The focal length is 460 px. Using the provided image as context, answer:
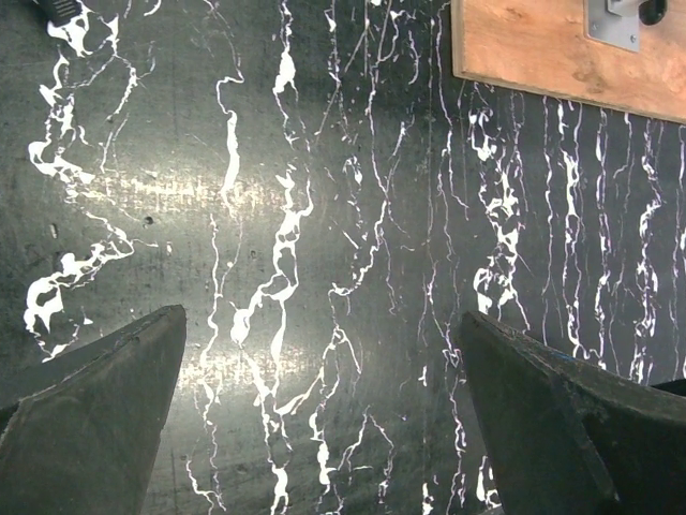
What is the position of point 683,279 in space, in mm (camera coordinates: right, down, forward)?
(446, 29, 616)

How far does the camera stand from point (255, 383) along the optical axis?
289 millimetres

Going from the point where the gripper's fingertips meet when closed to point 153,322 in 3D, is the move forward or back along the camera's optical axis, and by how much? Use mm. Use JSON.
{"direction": "back", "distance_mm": 26}

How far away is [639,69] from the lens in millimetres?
519

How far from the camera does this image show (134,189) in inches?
9.75

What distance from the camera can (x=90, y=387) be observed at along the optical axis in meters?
0.09

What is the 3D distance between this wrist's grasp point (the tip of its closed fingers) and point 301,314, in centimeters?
15.9

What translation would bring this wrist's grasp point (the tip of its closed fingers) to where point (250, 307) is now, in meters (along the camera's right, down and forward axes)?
(-0.050, 0.012, 0.137)

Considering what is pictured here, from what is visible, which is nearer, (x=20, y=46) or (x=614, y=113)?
(x=20, y=46)

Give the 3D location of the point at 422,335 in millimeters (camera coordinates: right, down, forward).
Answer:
(62, 61, 365)

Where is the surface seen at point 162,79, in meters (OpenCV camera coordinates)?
(-0.101, -0.099, 0.254)

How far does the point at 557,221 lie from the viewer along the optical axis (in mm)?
460

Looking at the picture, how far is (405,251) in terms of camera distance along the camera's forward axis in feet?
1.16

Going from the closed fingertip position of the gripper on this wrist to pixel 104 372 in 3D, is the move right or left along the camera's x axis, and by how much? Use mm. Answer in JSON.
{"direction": "left", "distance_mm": 42}

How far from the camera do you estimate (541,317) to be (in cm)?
45.0

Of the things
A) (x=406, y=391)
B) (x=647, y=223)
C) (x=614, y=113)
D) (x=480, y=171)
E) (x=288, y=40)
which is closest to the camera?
(x=288, y=40)

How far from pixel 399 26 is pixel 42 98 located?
24.6 cm

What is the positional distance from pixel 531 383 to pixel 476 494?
1.191 ft

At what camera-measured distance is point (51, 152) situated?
22.6 centimetres

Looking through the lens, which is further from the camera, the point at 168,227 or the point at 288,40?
the point at 288,40

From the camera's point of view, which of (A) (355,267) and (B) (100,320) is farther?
(A) (355,267)

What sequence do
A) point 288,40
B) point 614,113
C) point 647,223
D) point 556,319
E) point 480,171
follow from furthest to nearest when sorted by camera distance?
point 647,223
point 614,113
point 556,319
point 480,171
point 288,40

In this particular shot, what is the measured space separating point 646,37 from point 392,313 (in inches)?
17.80

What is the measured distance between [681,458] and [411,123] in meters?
0.32

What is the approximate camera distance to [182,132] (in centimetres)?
26.1

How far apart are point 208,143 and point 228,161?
16mm

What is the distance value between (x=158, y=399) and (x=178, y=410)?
153 mm
